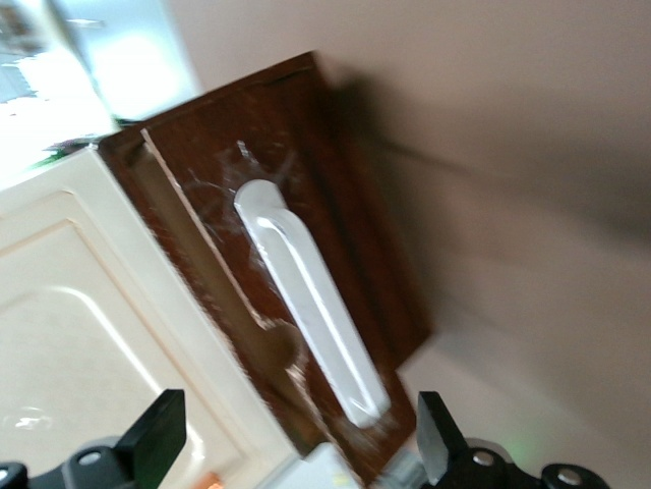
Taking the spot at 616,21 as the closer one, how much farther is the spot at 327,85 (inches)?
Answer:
7.5 inches
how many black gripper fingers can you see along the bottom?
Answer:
two
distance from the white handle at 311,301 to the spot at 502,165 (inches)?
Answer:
6.8 inches
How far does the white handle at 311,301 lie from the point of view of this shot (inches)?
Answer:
11.1 inches
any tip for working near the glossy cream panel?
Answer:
keep hard edges clear of it so the shiny surface doesn't get scratched.
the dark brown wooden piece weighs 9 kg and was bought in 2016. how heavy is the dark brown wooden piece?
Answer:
9 kg
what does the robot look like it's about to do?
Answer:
pull or push on a handle
